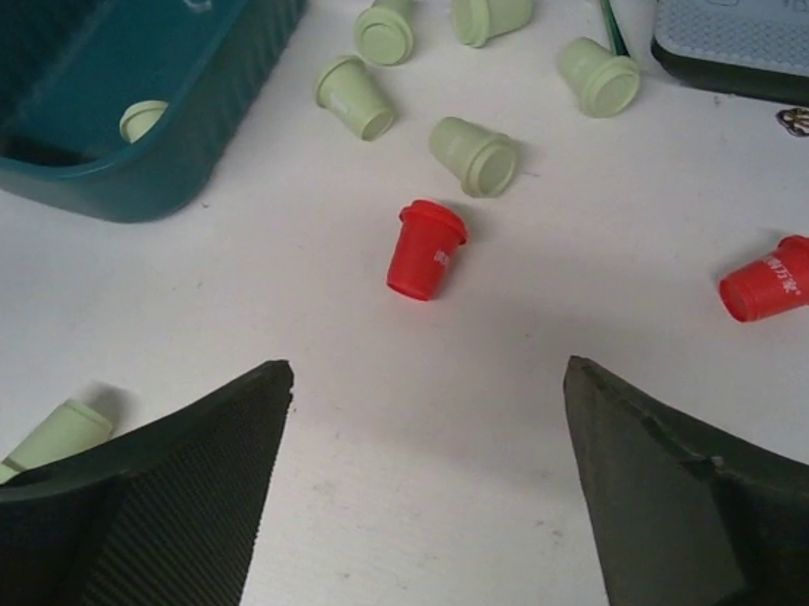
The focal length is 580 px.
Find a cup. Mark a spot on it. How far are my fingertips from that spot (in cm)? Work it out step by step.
Where the fingertips would meet: pixel (405, 377), depth ≈ 14.9 cm
Cup: pixel (800, 275), depth ≈ 26.0 cm
Forward = object depth - fingertip depth = 26.0 - 14.9 = 11.1 cm
Right of the fingertips ≈ 17.6 cm
Down from the fingertips ≈ -3.3 cm
Straight-line distance = √(forward² + right² + down²) = √(11.1² + 17.6² + (-3.3)²) = 21.1 cm
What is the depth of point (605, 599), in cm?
23.1
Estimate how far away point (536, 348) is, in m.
0.281
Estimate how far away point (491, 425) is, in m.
0.266
